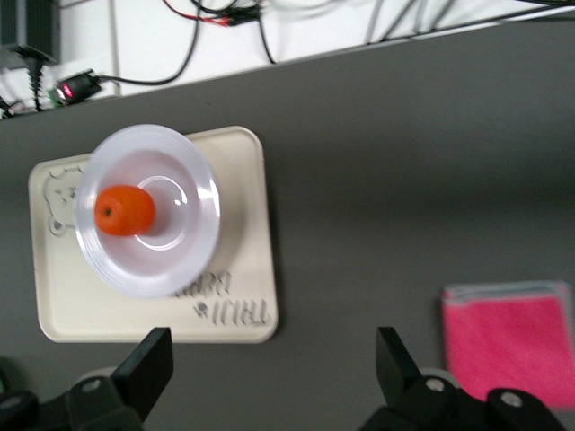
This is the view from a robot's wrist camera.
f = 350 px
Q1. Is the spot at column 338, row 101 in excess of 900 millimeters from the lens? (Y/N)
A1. N

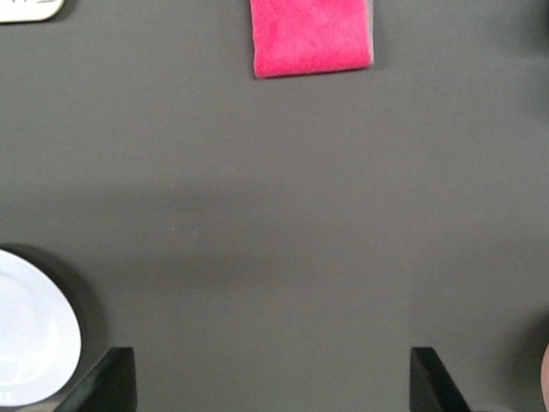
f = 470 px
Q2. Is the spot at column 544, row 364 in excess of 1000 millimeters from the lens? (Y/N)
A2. N

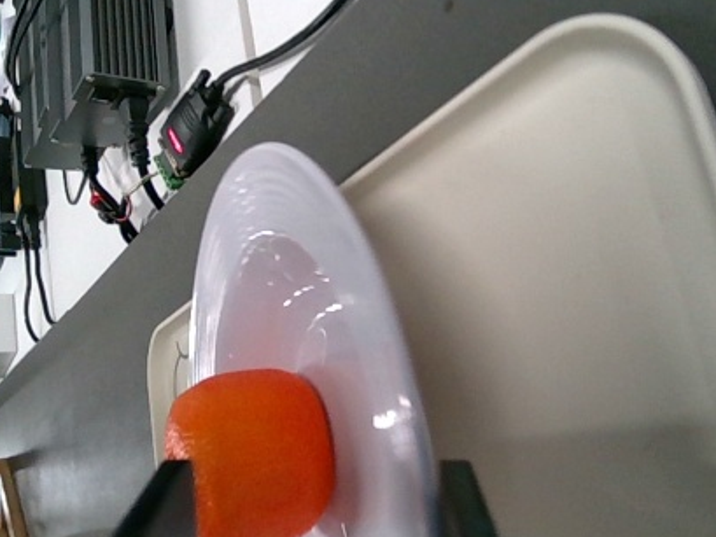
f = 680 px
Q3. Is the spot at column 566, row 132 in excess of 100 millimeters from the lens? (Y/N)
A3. Y

